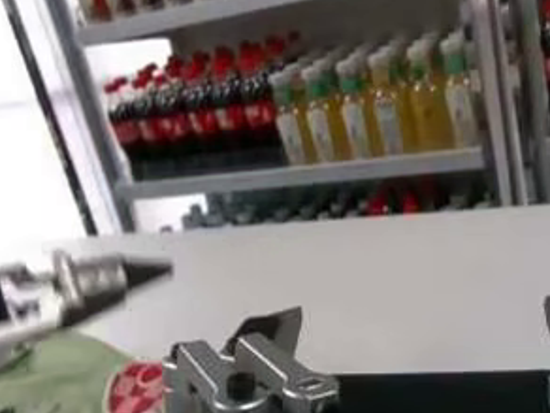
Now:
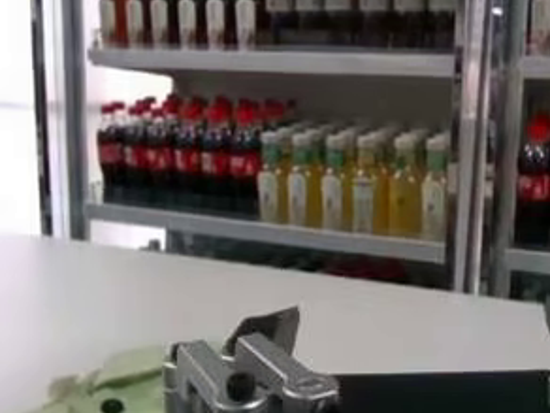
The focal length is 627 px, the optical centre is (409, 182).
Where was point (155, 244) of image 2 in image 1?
[197, 209]
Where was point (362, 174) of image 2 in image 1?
[381, 94]
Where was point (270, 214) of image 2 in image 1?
[298, 156]
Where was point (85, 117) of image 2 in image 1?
[98, 98]
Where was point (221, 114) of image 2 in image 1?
[224, 65]
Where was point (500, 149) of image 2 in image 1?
[519, 34]
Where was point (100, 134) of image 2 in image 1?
[111, 115]
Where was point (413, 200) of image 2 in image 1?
[439, 109]
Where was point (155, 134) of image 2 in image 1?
[164, 102]
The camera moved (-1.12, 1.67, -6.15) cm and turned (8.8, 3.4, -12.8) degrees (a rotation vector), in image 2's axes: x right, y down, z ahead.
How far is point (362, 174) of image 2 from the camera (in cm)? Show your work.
Match in image 1: (381, 94)
Lens distortion: small
Without the rotation = (381, 94) rotated by (-8.8, -3.4, 12.8) degrees = (354, 182)
Disparity in x = 354 - 362 = -8 px, too small to triangulate
Estimated depth ≈ 126.1 cm
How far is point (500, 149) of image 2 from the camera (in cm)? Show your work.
Match in image 1: (519, 34)
Lens distortion: small
Without the rotation = (519, 34) rotated by (-8.8, -3.4, 12.8) degrees = (498, 156)
Disparity in y = 156 - 149 = 7 px, too small to triangulate
Estimated depth ≈ 120.2 cm
